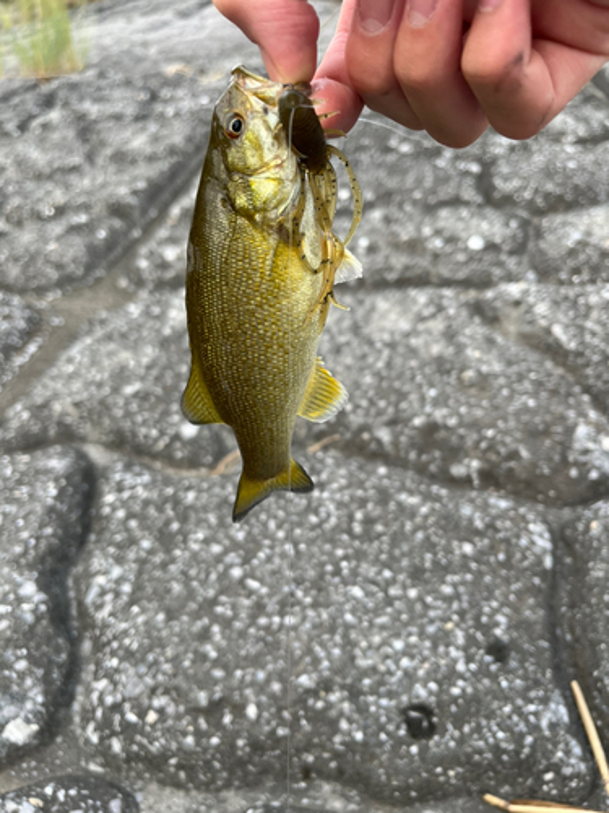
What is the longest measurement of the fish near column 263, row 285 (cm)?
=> ~13.8 cm
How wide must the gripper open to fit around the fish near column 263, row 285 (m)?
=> ~0.054 m
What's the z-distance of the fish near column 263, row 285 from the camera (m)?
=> ~0.317 m
